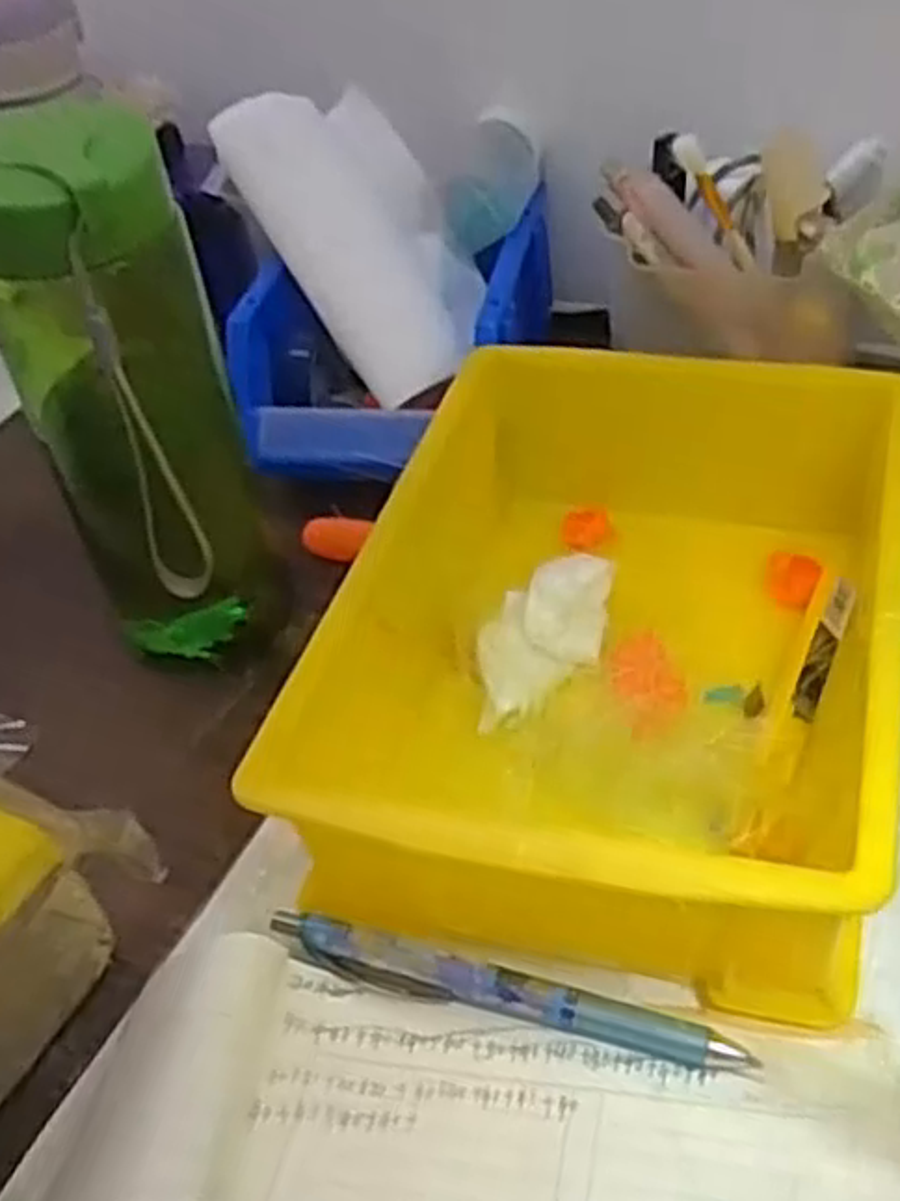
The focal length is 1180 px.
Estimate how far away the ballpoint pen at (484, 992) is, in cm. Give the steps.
Edges: (277, 933), (760, 1063)
Real size across the view: about 14.5 cm
Apparent size = sqrt((760 - 277)^2 + (1063 - 933)^2) = 500 px
Depth = focal length * real size / apparent size = 1180 * 14.5 / 500 = 34.2 cm
